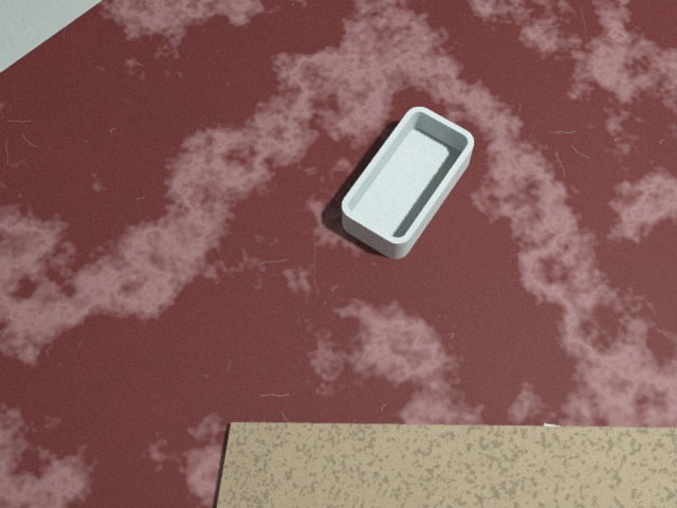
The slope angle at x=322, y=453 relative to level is 27°.
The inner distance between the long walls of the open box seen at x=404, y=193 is 4.0 centimeters.
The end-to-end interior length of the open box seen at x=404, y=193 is 8.3 centimeters.
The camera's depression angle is 67°.
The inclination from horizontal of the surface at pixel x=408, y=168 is 0°.
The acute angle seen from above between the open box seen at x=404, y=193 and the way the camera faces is 35°.
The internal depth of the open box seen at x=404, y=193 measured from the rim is 2.0 centimeters.
